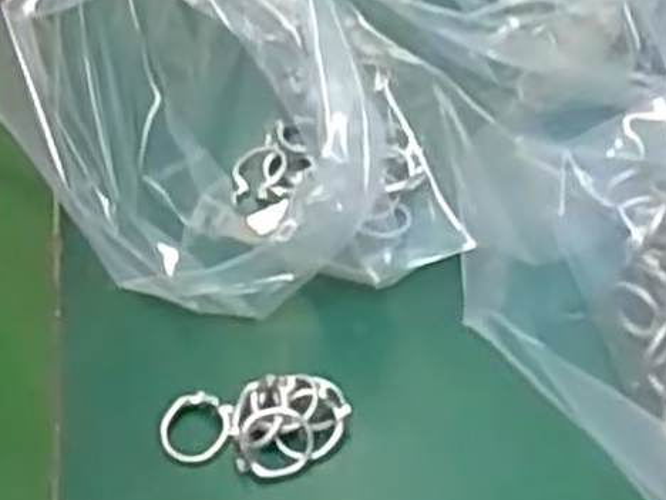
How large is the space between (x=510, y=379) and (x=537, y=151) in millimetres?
98

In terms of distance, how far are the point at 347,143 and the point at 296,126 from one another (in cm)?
9.0

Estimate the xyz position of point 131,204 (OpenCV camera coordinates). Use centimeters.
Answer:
(-7.3, -1.7, 40.1)

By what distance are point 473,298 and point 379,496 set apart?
81mm

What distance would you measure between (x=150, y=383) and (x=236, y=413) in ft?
0.12

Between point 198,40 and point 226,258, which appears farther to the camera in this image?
point 198,40

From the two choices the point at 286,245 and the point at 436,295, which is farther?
the point at 436,295

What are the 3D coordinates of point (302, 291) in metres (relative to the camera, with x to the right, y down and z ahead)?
(-0.011, 0.014, 0.385)

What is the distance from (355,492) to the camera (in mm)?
348

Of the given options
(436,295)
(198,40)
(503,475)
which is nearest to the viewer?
(503,475)

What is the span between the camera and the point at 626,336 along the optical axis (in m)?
0.37

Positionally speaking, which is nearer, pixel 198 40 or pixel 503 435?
pixel 503 435

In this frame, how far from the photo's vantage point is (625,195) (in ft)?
1.29

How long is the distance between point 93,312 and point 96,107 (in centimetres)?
9.9

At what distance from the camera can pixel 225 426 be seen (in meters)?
0.36

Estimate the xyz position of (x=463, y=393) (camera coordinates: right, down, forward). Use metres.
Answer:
(0.042, 0.047, 0.367)

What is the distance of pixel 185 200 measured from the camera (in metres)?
0.38

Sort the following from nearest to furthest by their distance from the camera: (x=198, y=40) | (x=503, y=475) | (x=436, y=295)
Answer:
(x=503, y=475)
(x=436, y=295)
(x=198, y=40)

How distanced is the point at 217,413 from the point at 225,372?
0.01 metres

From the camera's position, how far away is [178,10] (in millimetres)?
464

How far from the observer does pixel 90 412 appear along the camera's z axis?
1.188 feet

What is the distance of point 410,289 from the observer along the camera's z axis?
0.39 m

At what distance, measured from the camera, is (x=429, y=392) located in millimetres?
369
